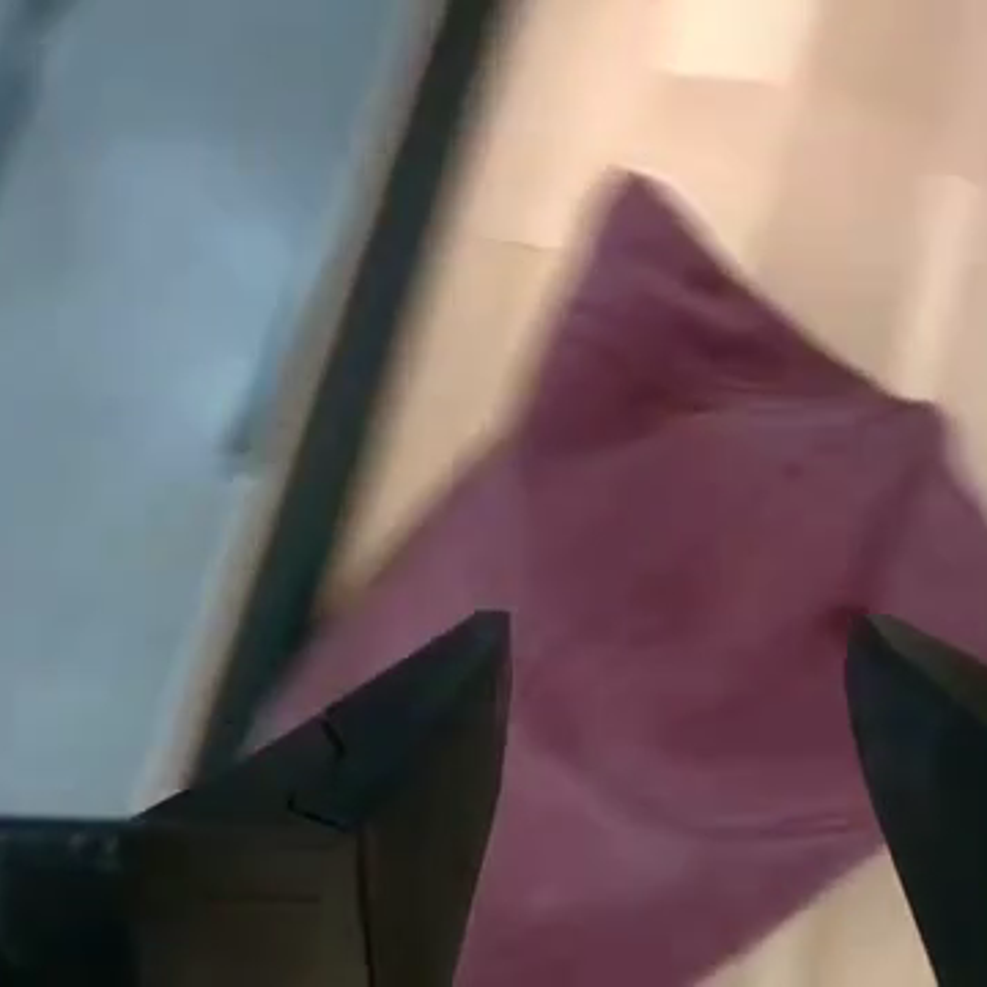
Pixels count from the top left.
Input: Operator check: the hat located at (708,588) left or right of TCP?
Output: Right
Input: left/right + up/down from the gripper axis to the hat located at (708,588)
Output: Right 2.2 cm and down 5.1 cm
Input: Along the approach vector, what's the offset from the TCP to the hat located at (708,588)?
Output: 12.7 cm
